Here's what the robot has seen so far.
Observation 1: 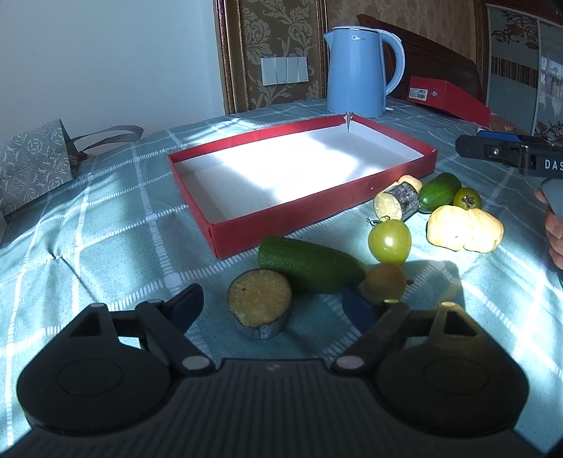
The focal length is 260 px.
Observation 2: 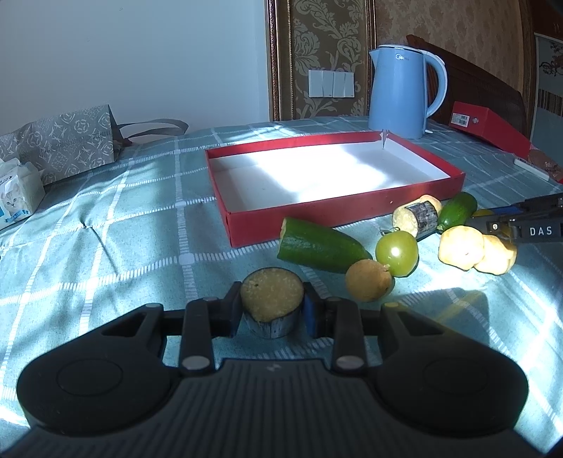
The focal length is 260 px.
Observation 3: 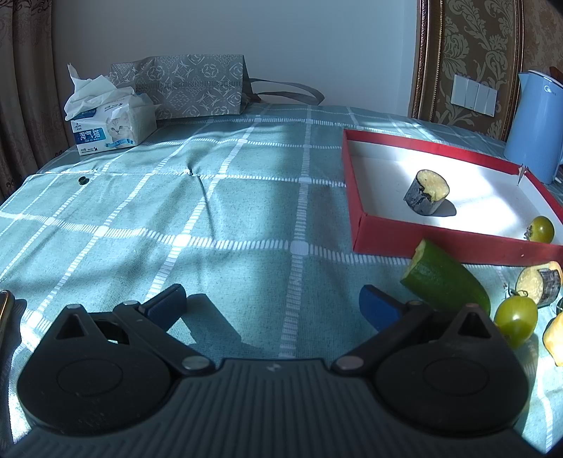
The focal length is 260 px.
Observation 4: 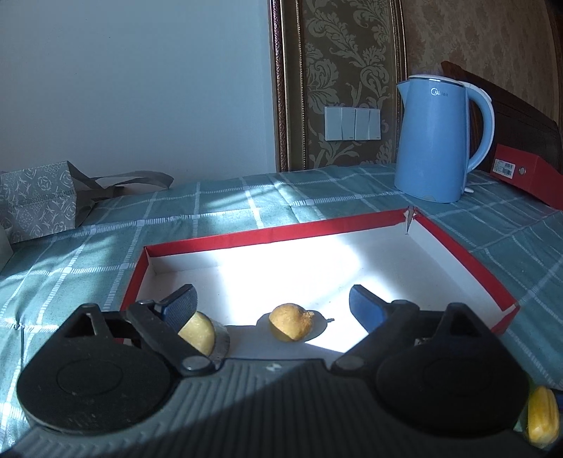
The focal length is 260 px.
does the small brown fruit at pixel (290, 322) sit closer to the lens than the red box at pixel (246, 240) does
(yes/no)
yes
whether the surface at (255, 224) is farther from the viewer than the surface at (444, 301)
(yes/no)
yes
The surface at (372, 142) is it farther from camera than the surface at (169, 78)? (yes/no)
yes
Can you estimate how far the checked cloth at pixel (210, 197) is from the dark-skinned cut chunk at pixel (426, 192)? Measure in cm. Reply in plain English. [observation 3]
Roughly 19.8 cm in a straight line.
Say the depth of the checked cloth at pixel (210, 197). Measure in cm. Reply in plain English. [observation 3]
24.5 cm from the camera.
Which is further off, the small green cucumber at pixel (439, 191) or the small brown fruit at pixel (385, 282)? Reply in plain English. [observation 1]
That's the small green cucumber.
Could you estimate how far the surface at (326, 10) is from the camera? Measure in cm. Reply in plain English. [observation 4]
It's 49.7 cm away.
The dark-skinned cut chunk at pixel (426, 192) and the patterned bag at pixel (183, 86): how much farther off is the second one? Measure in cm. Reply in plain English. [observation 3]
Depth difference is 23.3 cm.
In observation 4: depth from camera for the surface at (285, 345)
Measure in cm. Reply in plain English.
It's about 18.0 cm away.
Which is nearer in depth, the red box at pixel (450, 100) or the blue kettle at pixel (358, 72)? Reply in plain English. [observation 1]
That's the blue kettle.
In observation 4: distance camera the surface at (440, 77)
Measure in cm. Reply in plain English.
Estimated at 34.0 cm.
